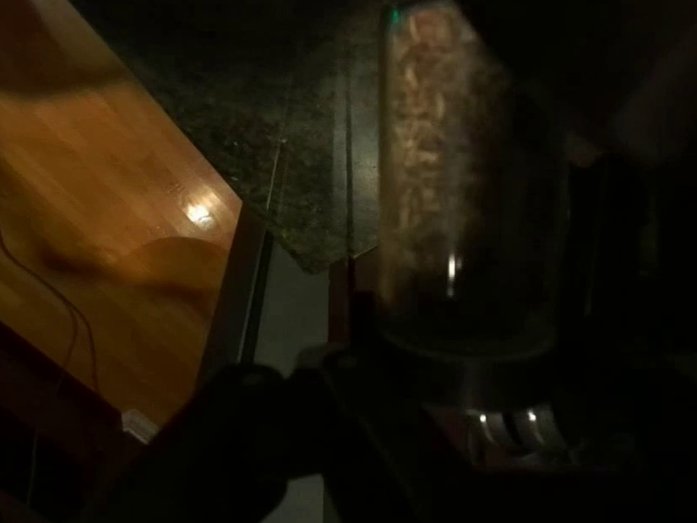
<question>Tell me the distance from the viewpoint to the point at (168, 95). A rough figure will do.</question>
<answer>I'd say 18in.</answer>
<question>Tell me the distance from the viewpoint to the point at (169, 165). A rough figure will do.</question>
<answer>I'd say 59in.</answer>
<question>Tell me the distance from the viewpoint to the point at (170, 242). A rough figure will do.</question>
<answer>I'd say 65in.</answer>
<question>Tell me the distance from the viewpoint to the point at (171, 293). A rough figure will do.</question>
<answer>I'd say 69in.</answer>
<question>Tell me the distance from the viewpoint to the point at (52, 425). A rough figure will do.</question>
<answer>I'd say 71in.</answer>
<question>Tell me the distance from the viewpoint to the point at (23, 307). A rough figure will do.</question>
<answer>I'd say 69in.</answer>
